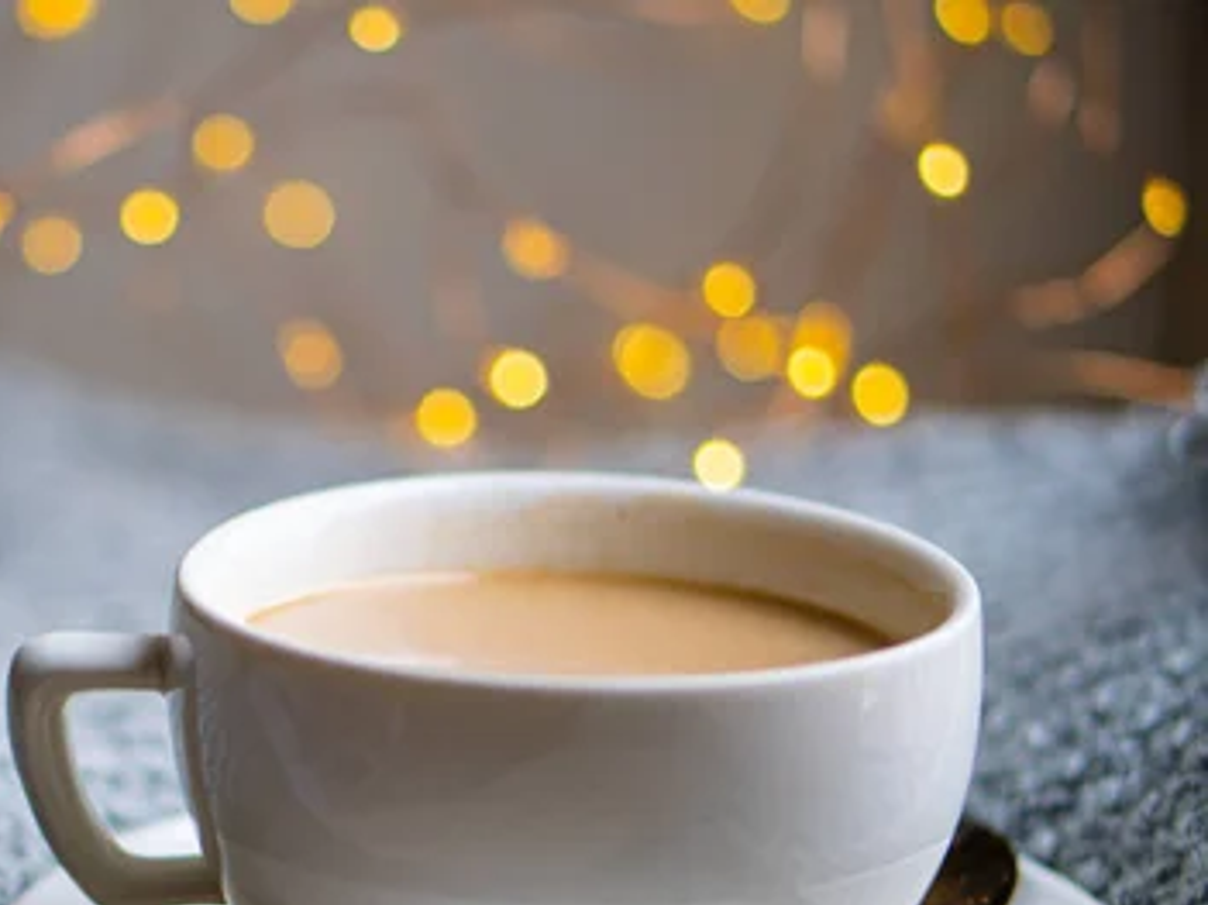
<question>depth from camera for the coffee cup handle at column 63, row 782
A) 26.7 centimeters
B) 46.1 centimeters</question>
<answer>B) 46.1 centimeters</answer>
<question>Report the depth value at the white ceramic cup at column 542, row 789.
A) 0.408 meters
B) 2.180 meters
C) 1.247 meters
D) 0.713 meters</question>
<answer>A) 0.408 meters</answer>
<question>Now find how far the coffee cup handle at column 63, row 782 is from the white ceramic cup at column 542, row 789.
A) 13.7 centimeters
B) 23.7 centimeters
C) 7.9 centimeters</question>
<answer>C) 7.9 centimeters</answer>
